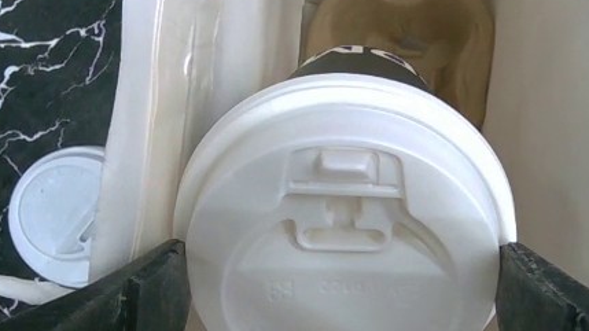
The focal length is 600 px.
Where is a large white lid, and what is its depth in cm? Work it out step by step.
Pixel: (345, 210)
Edge pixels: (177, 234), (515, 234)
Size in pixels = 515 - 177 = 338 px
True size ≈ 8.0 cm
Depth = focal length * true size / size in pixels = 600 * 8.0 / 338 = 14.2 cm
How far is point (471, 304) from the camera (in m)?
0.15
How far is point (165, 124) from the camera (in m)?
0.14
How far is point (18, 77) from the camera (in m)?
0.38
